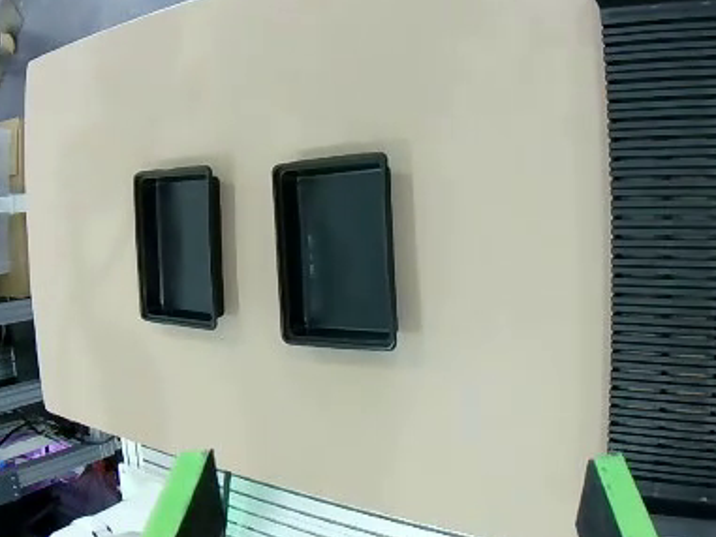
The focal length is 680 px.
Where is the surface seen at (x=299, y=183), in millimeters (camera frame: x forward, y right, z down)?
(713, -63, -91)

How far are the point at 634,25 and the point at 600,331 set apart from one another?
0.263 meters

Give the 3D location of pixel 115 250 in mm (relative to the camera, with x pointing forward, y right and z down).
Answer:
(907, -343, -26)

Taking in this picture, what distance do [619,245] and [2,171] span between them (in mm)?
2145

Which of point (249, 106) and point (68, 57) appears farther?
point (68, 57)

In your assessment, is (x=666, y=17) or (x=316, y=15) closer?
(x=666, y=17)

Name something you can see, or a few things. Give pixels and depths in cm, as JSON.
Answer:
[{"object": "long black ribbed rack", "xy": [711, 228], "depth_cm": 47.7}]

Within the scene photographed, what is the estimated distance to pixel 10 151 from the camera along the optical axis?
210.7cm

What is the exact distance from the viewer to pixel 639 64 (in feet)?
1.618

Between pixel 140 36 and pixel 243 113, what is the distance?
23.0 centimetres

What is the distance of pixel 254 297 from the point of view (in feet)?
2.524

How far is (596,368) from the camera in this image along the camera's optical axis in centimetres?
56.0

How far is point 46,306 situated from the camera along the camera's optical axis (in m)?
1.032

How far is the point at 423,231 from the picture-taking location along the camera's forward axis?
64.0 centimetres

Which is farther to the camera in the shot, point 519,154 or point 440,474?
point 440,474

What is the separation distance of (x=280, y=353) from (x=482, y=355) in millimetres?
245

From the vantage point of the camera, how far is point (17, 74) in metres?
2.622

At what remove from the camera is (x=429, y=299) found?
0.644 metres
